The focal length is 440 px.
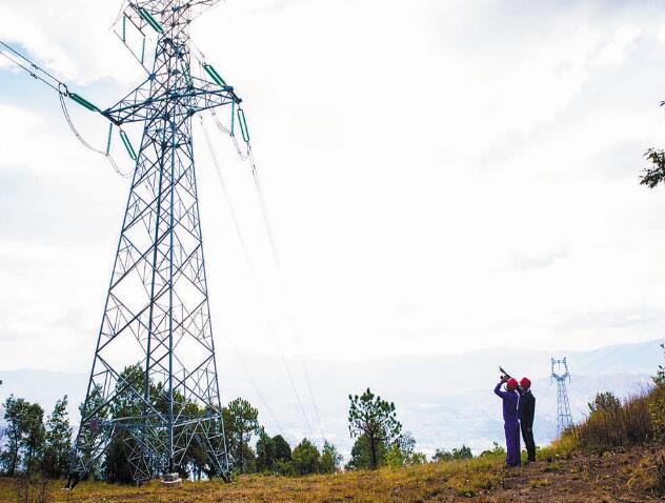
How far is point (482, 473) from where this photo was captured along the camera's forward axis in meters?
13.4

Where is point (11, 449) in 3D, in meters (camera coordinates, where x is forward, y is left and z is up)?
(46.84, 34.27, -21.15)

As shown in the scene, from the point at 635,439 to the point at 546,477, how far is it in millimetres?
4269

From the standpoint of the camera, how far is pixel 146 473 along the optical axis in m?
22.3

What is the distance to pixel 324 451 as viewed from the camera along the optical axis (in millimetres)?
52875

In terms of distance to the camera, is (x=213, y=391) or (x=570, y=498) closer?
(x=570, y=498)

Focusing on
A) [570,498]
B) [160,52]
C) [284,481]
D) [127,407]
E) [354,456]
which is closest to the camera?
[570,498]

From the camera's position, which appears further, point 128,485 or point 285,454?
point 285,454

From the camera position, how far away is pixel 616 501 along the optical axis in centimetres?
923

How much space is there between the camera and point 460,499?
429 inches

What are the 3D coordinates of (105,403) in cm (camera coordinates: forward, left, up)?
(1888, 974, -653)

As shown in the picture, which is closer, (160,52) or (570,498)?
(570,498)

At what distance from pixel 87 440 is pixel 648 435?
22.1m

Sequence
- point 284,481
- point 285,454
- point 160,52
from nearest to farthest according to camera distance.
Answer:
point 284,481 < point 160,52 < point 285,454

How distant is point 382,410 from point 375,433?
1826mm

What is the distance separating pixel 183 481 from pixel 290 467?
26.5 m

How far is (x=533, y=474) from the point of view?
12.4 metres

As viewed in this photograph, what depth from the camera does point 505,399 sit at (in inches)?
554

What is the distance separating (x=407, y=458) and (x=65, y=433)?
41.9 meters

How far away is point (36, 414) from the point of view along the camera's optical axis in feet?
163

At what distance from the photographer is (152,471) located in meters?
21.4

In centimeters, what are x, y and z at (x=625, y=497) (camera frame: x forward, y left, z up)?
(941, -628, -526)

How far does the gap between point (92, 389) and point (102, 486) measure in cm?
561
